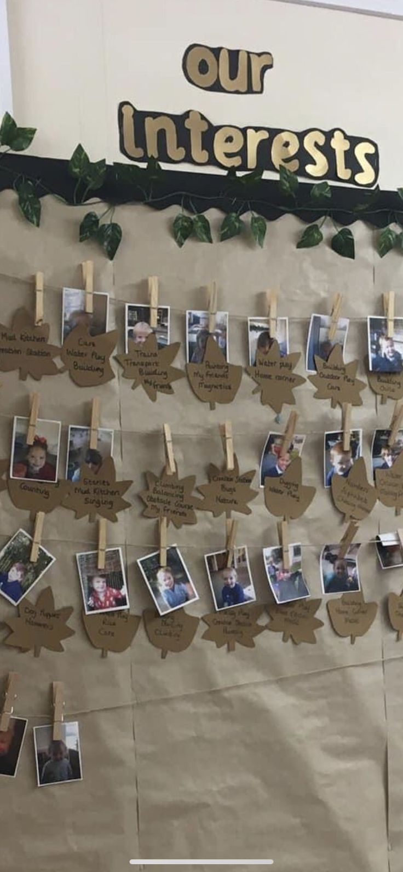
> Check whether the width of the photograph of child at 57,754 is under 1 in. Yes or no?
No.
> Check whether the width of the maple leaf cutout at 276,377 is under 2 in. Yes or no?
No.
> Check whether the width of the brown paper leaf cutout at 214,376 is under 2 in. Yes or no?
No.
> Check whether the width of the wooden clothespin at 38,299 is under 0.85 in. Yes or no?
Yes.
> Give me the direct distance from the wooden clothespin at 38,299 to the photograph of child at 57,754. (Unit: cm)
60.3 cm.
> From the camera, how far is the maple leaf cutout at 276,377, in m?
1.585 m.
